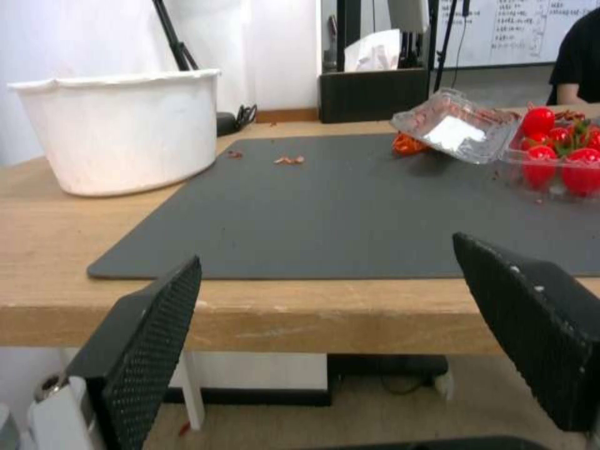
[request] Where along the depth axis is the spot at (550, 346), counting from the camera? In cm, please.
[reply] About 7.4 centimeters.
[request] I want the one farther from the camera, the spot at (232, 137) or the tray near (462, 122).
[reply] The spot at (232, 137) is deeper.
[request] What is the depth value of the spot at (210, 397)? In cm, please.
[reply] I'd say 112.2 centimeters.
